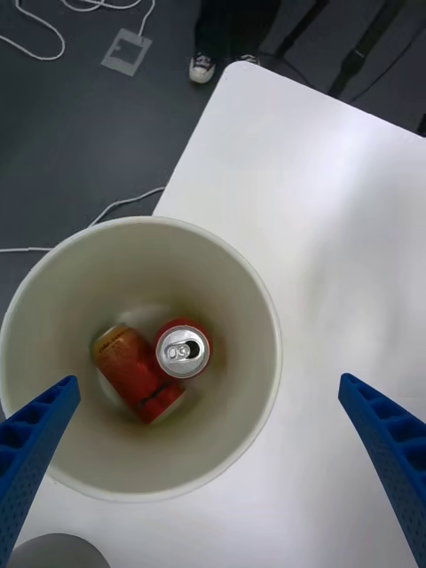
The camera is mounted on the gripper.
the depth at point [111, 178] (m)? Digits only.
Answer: 1.39
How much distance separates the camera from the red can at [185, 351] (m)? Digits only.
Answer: 0.35
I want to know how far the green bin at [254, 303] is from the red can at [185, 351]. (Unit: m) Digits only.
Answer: 0.09
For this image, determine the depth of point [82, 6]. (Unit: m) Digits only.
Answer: 1.62
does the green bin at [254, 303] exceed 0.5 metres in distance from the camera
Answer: no
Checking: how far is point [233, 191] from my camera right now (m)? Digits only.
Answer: 0.58
